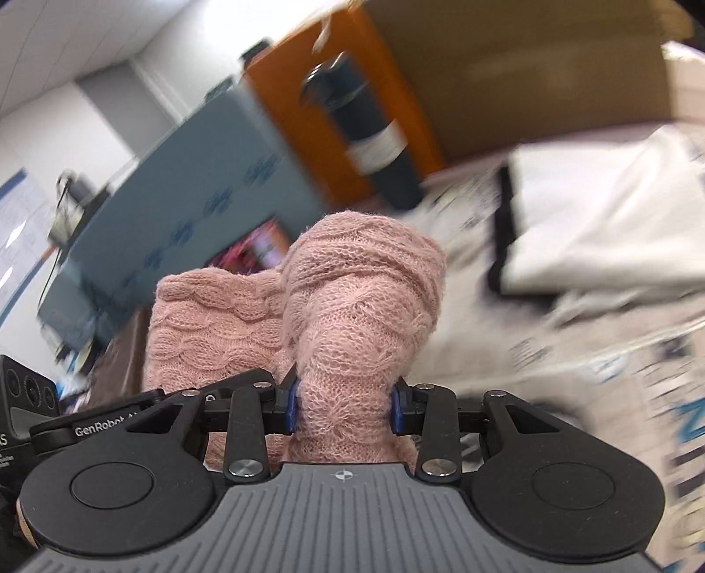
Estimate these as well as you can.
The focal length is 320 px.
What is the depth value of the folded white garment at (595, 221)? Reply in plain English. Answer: Relative to the camera, the folded white garment at (595, 221) sits at a depth of 20.6 centimeters.
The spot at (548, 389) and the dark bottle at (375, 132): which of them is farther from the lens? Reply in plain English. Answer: Between the spot at (548, 389) and the dark bottle at (375, 132), the greater distance from the camera belongs to the dark bottle at (375, 132).
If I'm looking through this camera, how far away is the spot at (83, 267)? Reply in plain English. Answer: From the lens, the spot at (83, 267) is about 51.2 centimeters away.
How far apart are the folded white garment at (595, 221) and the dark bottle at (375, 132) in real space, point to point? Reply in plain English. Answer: The Euclidean distance from the folded white garment at (595, 221) to the dark bottle at (375, 132) measures 26.4 centimeters.
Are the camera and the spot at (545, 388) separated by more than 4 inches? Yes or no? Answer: Yes.
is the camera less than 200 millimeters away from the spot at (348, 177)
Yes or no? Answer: No.
